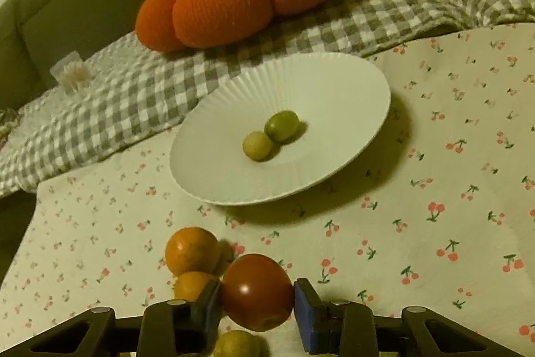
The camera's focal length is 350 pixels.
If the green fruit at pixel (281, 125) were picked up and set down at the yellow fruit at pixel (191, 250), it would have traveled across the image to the left.
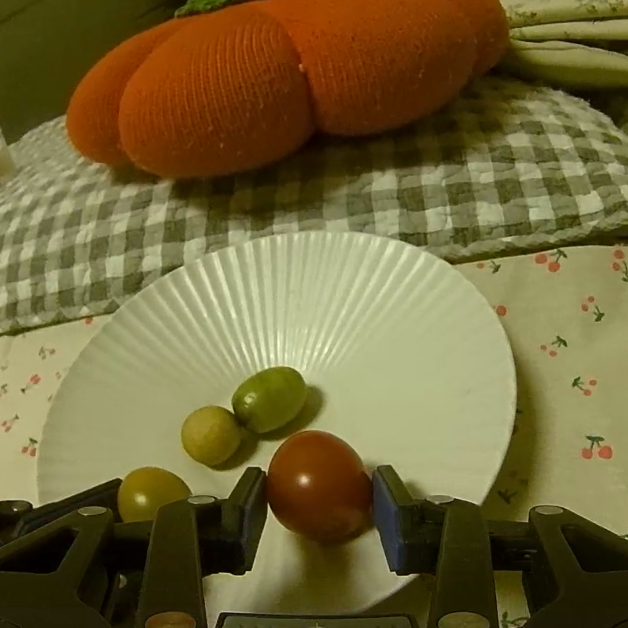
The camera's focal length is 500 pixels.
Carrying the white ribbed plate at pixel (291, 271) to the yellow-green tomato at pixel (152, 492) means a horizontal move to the left in the frame.
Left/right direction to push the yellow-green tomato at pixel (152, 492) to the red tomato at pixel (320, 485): right.
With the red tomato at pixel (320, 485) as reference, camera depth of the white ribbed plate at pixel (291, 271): farther.
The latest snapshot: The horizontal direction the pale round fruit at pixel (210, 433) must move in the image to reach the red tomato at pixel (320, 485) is right.
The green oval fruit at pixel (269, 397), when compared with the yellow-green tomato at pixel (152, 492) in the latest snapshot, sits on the right.
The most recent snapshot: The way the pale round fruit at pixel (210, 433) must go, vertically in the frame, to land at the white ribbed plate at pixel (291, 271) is up.
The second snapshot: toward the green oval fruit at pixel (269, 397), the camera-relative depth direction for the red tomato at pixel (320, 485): farther
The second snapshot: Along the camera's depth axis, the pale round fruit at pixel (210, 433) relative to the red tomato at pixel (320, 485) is farther.
